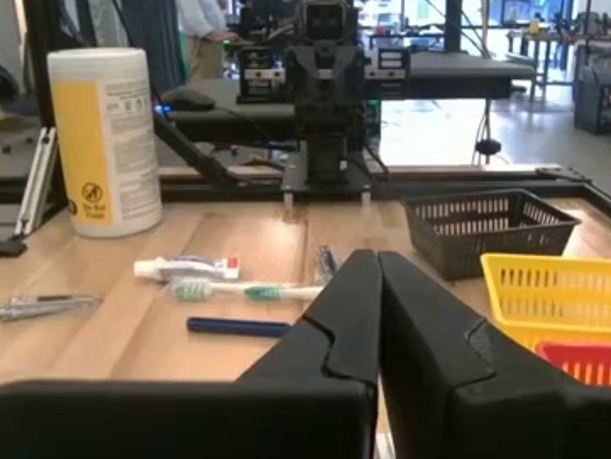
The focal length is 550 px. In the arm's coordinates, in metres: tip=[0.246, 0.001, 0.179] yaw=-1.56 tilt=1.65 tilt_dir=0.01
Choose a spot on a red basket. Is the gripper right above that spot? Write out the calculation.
Red basket: at (605, 366)
Going straight down, the gripper lands: below the image
Error right in the image ≈ 0.155 m
Error up in the image ≈ 0.188 m
Image right, in the arm's axes = (cos(yaw), sin(yaw)) = (cos(-1.56), sin(-1.56)) = (0.011, -1.000)
Image up, in the arm's axes = (-sin(yaw), cos(yaw)) = (1.000, 0.011)
Move = error right · image right + error up · image up = 0.155 · (0.011, -1.000) + 0.188 · (1.000, 0.011) = (0.190, -0.153) m
New position = tip + move = (0.246, 0.001) + (0.190, -0.153) = (0.436, -0.152) m
Distance to move = √(0.190² + (-0.153)²) = 0.244 m
Lined up (within 0.02 m)? 0.244 ≥ 0.02, so no
